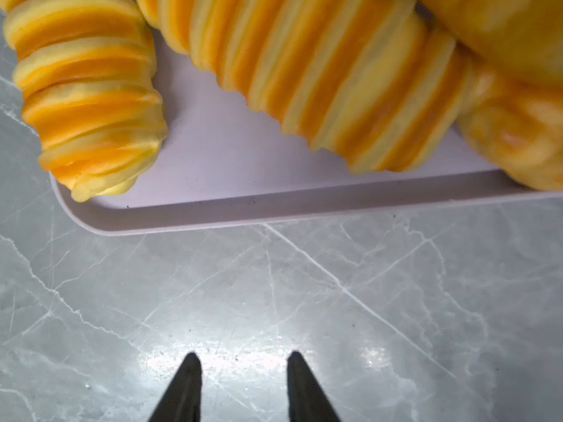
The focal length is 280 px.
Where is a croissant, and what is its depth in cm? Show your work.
Location: (77, 36)
Edges: (17, 85), (153, 56)
Span in the image = √((153 - 17)² + (85 - 56)²) = 139 px
Physical span ≈ 6.3 cm
Distance = focal length · physical span / span in the image = 280 · 6.3 / 139 = 12.7 cm
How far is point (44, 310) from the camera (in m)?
0.185
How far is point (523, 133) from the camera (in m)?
0.115
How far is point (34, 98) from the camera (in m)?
0.126
